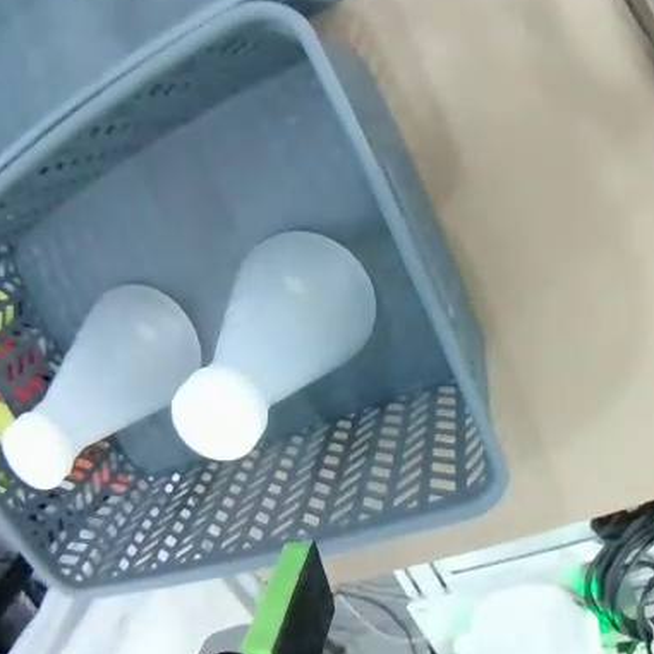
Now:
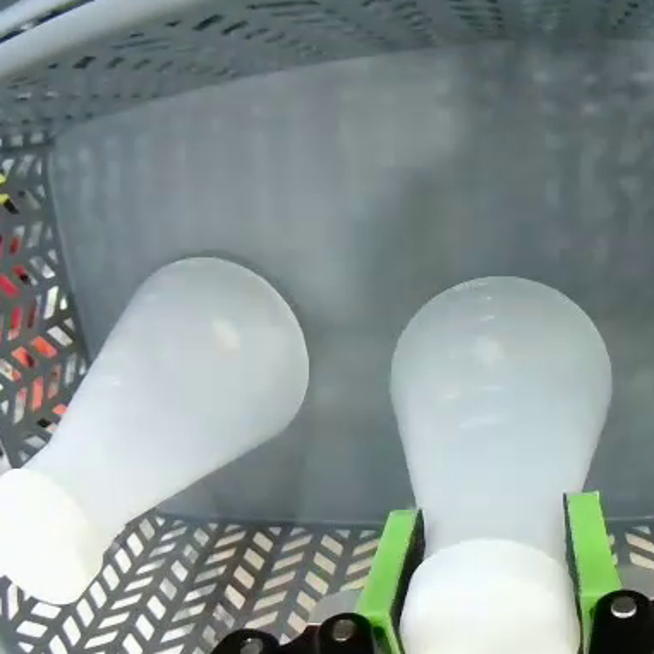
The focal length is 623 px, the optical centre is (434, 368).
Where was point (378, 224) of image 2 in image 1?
[206, 232]
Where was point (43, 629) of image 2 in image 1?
[77, 558]
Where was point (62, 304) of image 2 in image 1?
[50, 347]
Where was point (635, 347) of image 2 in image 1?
[387, 253]
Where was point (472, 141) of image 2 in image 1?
[238, 163]
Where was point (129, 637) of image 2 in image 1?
[130, 546]
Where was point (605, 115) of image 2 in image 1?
[306, 116]
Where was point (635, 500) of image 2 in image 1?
[442, 362]
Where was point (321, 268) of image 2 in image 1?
[186, 270]
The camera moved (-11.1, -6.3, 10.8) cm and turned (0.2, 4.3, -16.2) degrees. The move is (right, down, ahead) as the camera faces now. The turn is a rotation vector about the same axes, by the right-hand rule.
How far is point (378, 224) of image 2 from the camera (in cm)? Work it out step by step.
Same point in image 1: (206, 232)
Lens distortion: too large to triangulate
Depth ≈ 22.9 cm
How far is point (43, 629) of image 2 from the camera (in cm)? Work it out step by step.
Same point in image 1: (77, 558)
Lens distortion: too large to triangulate
Depth ≈ 22.1 cm
